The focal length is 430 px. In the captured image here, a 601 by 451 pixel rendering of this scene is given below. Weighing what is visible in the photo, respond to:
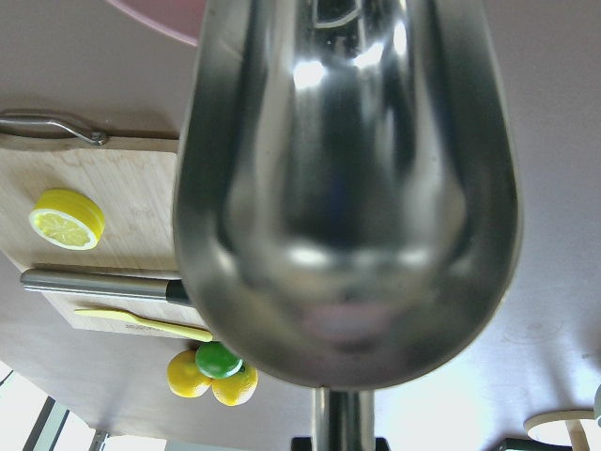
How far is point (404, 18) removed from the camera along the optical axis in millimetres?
138

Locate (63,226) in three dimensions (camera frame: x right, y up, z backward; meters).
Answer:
(-0.209, -0.002, -0.380)

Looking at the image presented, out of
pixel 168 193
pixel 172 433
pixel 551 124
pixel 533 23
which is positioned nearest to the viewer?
pixel 533 23

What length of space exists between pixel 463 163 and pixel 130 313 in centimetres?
49.9

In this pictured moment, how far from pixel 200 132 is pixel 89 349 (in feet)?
2.238

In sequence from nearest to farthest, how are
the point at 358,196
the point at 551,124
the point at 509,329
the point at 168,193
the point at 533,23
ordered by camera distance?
1. the point at 358,196
2. the point at 533,23
3. the point at 551,124
4. the point at 168,193
5. the point at 509,329

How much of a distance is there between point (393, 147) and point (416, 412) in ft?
2.371

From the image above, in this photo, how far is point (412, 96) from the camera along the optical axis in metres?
0.134

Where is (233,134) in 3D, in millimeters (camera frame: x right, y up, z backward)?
(-21, 27, -133)

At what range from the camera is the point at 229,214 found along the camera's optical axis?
0.130m

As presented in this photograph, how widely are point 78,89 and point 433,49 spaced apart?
0.272 m

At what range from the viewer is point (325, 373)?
0.372 ft

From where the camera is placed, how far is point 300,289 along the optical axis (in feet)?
0.411

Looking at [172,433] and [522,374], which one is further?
[172,433]

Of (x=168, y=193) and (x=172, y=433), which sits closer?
(x=168, y=193)

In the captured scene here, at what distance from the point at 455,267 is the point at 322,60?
0.078 meters

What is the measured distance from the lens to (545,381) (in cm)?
59.5

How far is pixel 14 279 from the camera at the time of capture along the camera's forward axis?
0.543 m

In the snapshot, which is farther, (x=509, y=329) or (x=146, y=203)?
(x=509, y=329)

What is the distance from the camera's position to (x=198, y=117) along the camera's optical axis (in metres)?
0.131

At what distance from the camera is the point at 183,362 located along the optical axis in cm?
61.1

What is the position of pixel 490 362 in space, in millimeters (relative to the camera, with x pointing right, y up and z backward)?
(248, -181, -569)

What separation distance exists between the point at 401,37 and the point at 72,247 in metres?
0.371
